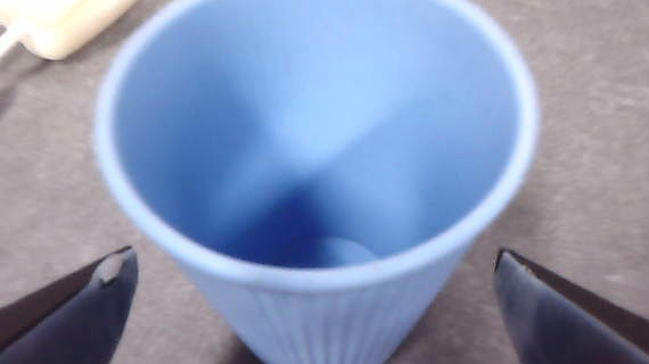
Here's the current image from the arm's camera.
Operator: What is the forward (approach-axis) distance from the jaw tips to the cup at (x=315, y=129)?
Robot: About 24 millimeters along the axis.
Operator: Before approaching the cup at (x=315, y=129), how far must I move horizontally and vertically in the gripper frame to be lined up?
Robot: Move the gripper 1 millimeter to the left and 28 millimeters up.
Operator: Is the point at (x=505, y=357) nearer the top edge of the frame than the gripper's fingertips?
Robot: No.
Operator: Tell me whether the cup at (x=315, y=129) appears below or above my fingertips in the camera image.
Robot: The cup at (x=315, y=129) appears above the fingertips in the camera image.
